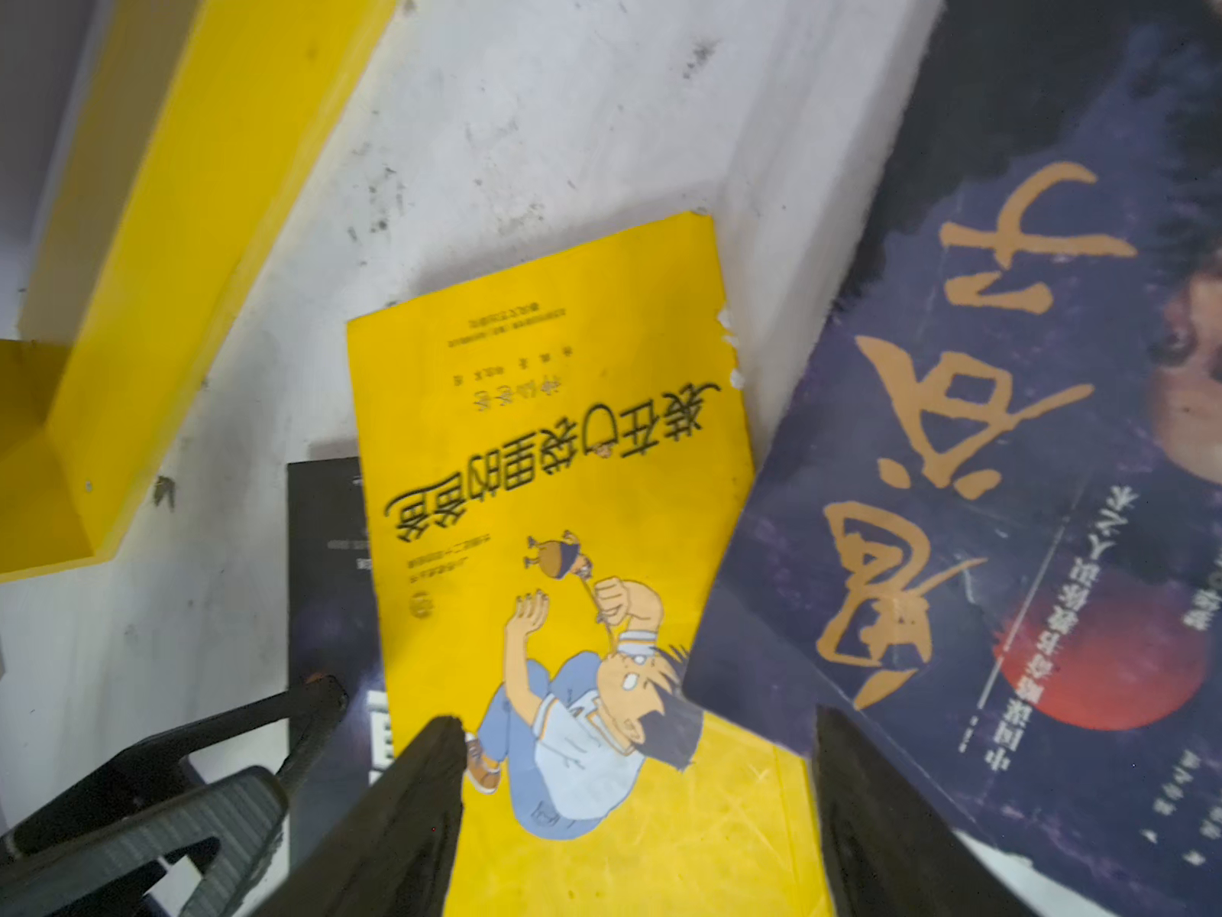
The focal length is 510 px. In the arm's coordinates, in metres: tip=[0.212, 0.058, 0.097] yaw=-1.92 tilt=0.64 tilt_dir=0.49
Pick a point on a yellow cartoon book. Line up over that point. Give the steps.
Yellow cartoon book: at (556, 460)
Where the gripper would land: (713, 637)
Error right in the picture ≈ -0.062 m
Error up in the picture ≈ 0.041 m
Picture right, in the arm's axes = (cos(yaw), sin(yaw)) = (cos(-1.92), sin(-1.92)) = (-0.342, -0.940)
Picture up, in the arm's axes = (-sin(yaw), cos(yaw)) = (0.940, -0.342)
Move = error right × picture right + error up × picture up = -0.062 × (-0.342, -0.940) + 0.041 × (0.940, -0.342) = (0.060, 0.044) m
Goal = tip + move = (0.212, 0.058) + (0.060, 0.044) = (0.272, 0.102) m
Length of the move = √(0.060² + 0.044²) = 0.074 m
Already lined up (within 0.02 m)? 0.074 ≥ 0.02, so no
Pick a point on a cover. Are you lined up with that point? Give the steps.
Cover: at (1049, 552)
Where the gripper would land: (713, 637)
Error right in the picture ≈ 0.072 m
Error up in the picture ≈ 0.026 m
Picture right, in the arm's axes = (cos(yaw), sin(yaw)) = (cos(-1.92), sin(-1.92)) = (-0.342, -0.940)
Picture up, in the arm's axes = (-sin(yaw), cos(yaw)) = (0.940, -0.342)
Move = error right × picture right + error up × picture up = 0.072 × (-0.342, -0.940) + 0.026 × (0.940, -0.342) = (0.000, -0.077) m
Goal = tip + move = (0.212, 0.058) + (0.000, -0.077) = (0.212, -0.019) m
Length of the move = √(0.000² + (-0.077)²) = 0.077 m
Lined up (within 0.02 m)? 0.077 ≥ 0.02, so no
